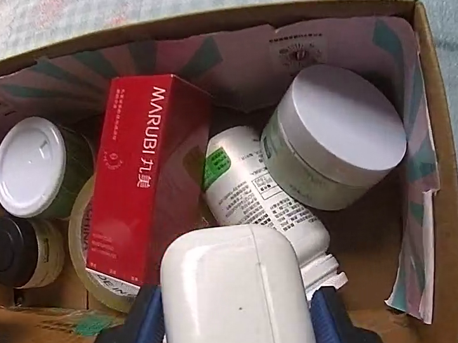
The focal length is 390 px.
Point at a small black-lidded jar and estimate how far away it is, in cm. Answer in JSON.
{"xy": [25, 252], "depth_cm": 23.9}
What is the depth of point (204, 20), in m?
0.168
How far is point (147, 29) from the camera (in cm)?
17.6
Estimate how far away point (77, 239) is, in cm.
23.6
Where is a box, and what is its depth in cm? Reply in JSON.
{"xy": [155, 129], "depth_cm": 17.8}
